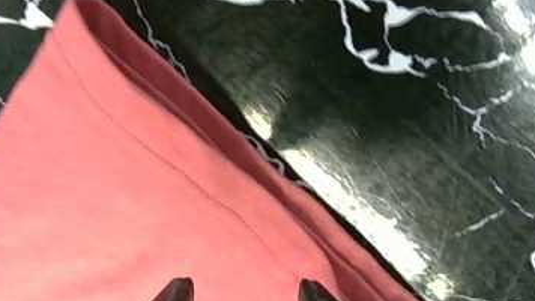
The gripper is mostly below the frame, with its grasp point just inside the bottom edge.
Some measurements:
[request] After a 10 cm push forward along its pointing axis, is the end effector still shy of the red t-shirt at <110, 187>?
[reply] no
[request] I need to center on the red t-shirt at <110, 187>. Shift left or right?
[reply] left
